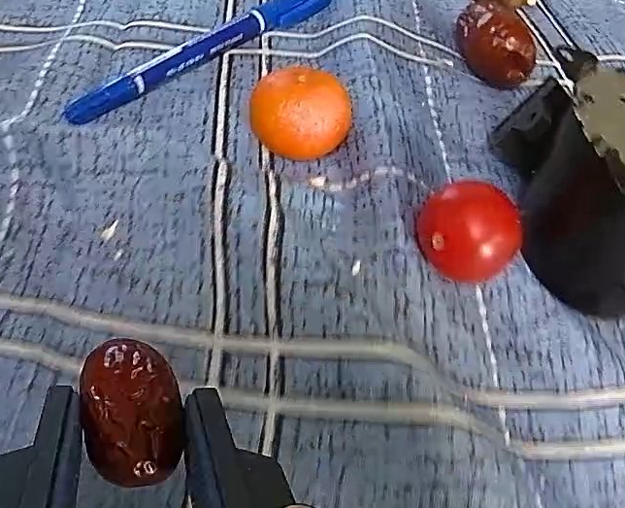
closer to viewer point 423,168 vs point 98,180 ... point 98,180
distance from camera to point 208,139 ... 199 mm
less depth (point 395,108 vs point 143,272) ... point 143,272
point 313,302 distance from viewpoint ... 150 mm
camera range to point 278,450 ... 141 mm
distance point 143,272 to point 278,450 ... 62 mm
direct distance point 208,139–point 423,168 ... 74 mm
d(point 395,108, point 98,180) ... 106 mm
